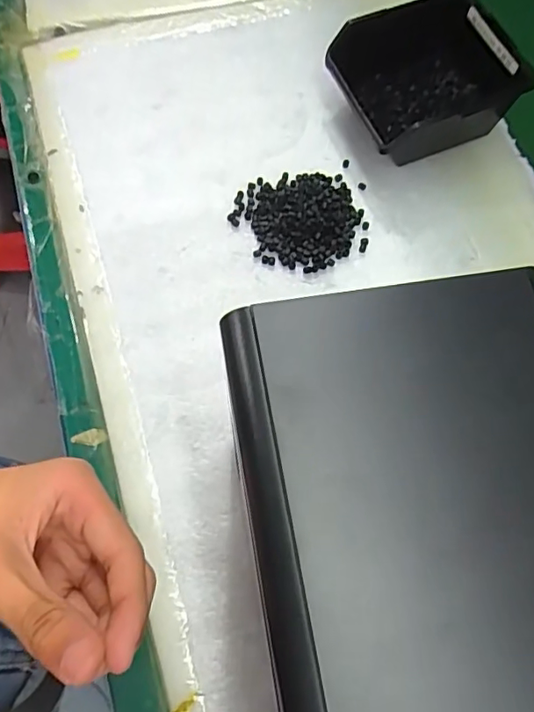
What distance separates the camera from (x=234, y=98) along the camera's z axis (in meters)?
0.484

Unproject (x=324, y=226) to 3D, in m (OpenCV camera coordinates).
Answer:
(0.046, -0.104, 0.435)

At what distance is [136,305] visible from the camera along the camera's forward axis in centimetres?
40.9

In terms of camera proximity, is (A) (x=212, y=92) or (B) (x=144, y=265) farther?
(A) (x=212, y=92)

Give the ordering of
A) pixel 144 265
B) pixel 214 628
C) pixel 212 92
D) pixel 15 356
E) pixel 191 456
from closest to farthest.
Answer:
pixel 214 628 < pixel 191 456 < pixel 144 265 < pixel 212 92 < pixel 15 356

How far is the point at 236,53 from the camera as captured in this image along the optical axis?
517 millimetres

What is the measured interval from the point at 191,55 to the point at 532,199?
33.7 cm

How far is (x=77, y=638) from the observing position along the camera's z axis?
197 mm

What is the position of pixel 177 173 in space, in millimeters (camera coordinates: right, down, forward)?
(-76, -155, 463)

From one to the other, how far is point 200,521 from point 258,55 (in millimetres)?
424

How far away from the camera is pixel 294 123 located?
482mm

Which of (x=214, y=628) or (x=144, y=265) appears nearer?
(x=214, y=628)

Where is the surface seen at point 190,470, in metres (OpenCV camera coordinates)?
(-0.052, 0.078, 0.364)

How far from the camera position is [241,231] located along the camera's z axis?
17.38 inches

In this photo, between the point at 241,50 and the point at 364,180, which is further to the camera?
the point at 241,50

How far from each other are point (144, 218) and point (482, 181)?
0.295m

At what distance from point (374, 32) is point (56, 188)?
0.300m

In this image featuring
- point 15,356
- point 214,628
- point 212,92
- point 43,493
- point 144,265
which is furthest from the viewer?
point 15,356

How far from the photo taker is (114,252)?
428 millimetres

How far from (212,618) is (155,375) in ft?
0.548

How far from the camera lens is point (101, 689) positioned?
1.266 ft

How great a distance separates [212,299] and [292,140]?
0.173 m

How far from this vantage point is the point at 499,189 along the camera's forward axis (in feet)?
1.529
